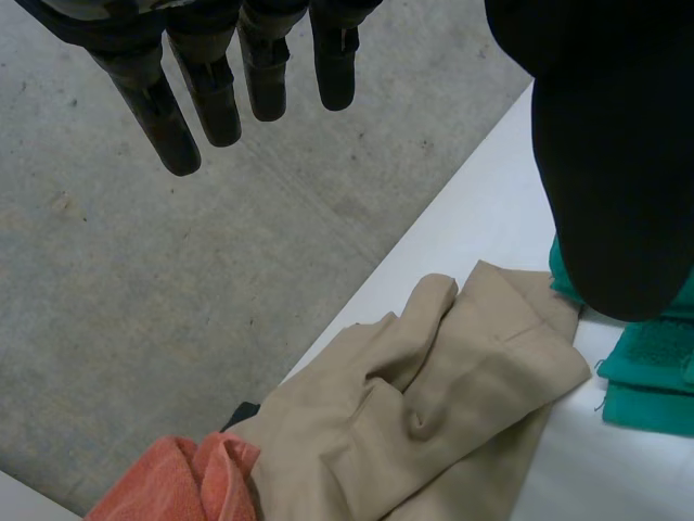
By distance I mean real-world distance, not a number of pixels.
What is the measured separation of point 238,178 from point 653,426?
0.587 metres

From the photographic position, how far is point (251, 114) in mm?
653

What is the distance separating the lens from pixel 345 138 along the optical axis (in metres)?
0.699

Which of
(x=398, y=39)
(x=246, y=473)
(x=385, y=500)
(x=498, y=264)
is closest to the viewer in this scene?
(x=385, y=500)

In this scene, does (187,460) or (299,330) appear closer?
(187,460)

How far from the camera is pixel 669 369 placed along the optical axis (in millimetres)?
206

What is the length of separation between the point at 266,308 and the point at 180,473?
1.098 ft

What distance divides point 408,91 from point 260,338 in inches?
18.94

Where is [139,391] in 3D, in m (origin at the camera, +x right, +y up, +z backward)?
(-0.308, -0.188, -0.625)

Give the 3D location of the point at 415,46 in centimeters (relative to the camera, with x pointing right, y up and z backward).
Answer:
(11.7, 37.5, -72.8)

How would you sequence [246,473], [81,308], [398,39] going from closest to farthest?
[246,473]
[81,308]
[398,39]

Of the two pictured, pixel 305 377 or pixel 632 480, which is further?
pixel 305 377

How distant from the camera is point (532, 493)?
22.7cm

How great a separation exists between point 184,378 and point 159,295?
0.131 m

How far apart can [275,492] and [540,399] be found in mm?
196

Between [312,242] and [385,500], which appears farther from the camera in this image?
[312,242]

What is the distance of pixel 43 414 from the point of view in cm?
59.0

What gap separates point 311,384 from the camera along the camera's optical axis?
43.4 cm

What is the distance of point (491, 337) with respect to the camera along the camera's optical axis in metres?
0.305

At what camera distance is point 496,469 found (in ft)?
0.782

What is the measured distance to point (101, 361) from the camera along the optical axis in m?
0.608

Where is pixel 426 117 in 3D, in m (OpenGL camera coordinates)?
(0.137, 0.255, -0.740)

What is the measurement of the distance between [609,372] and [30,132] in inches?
27.79
